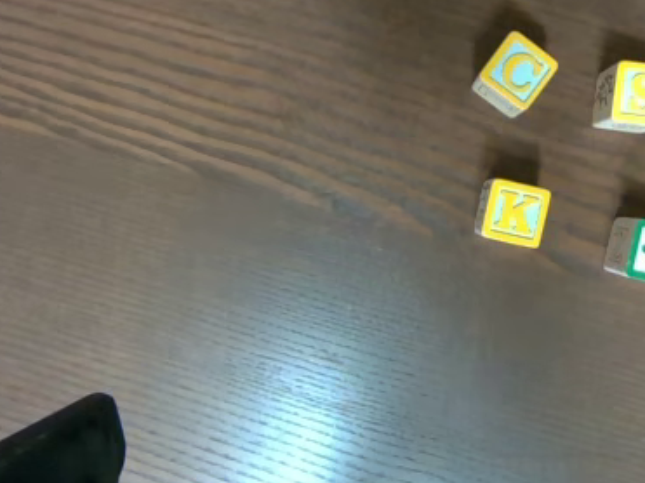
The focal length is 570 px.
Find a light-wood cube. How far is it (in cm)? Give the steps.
Pixel: (631, 106)
Edge pixels: (630, 132), (637, 63)
Size in pixels = sqrt((637 - 630)^2 + (132 - 63)^2) = 69 px
True size ≈ 3.4 cm
Depth = focal length * true size / size in pixels = 570 * 3.4 / 69 = 28.1 cm
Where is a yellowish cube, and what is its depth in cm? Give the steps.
Pixel: (517, 73)
Edge pixels: (493, 105), (537, 47)
Size in pixels = sqrt((537 - 493)^2 + (105 - 47)^2) = 73 px
True size ≈ 3.6 cm
Depth = focal length * true size / size in pixels = 570 * 3.6 / 73 = 28.1 cm
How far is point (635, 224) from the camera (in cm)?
28.9
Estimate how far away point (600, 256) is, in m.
0.317
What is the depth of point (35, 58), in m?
0.312
